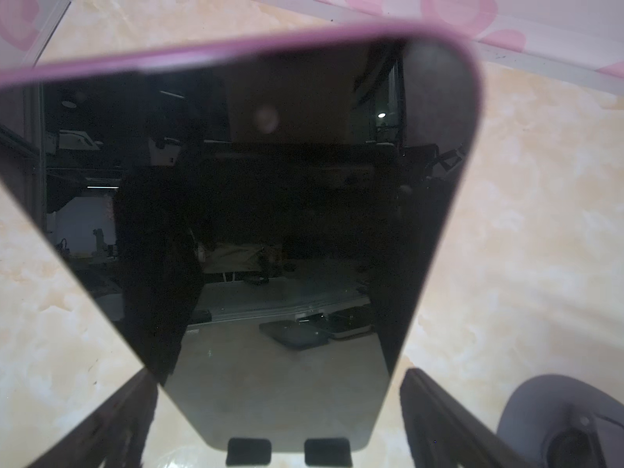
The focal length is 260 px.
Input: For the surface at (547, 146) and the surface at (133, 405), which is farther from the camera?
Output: The surface at (547, 146)
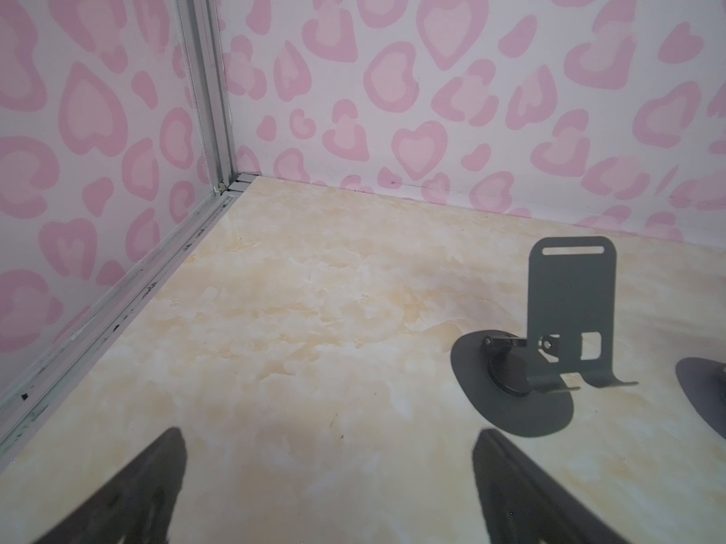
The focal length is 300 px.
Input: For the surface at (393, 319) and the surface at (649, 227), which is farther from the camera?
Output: The surface at (649, 227)
